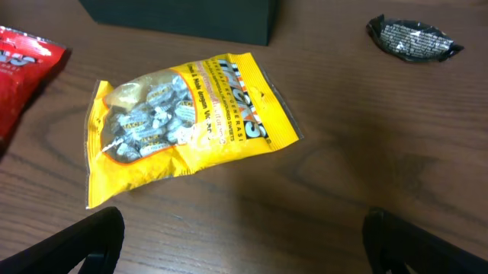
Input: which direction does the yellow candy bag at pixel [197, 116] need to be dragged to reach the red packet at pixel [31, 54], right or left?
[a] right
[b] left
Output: [b]
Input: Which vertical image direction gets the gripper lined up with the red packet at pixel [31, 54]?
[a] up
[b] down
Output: [a]
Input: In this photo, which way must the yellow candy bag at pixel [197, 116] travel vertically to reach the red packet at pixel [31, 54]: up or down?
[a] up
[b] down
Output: [a]
